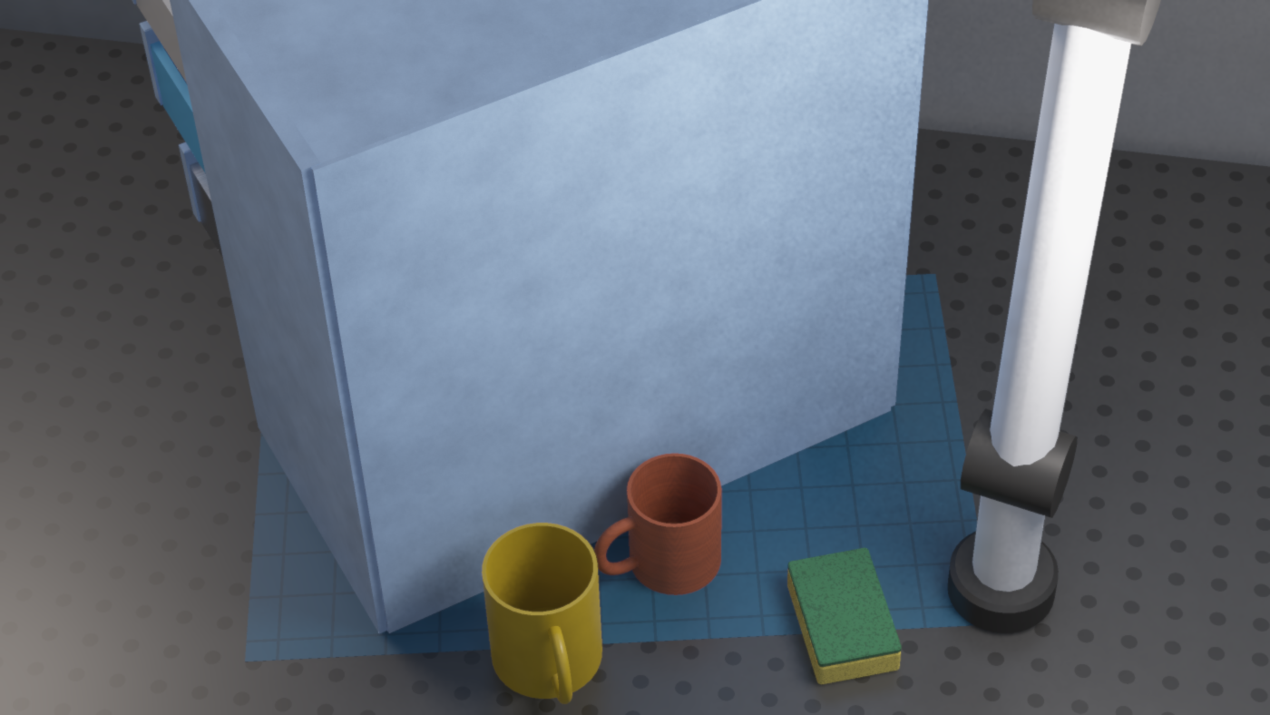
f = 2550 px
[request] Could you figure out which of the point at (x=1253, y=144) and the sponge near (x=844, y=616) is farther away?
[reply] The point at (x=1253, y=144).
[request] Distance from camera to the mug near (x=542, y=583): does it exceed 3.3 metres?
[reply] No.
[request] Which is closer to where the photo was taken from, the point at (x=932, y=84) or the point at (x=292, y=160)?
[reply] The point at (x=292, y=160).
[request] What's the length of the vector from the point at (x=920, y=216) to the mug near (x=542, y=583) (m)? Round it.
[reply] 0.5 metres.
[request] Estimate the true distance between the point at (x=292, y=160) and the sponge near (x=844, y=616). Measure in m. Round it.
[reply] 0.6 metres.
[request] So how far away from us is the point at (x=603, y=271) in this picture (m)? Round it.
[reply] 1.9 metres.
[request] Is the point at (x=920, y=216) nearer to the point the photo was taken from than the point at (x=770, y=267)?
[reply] No.
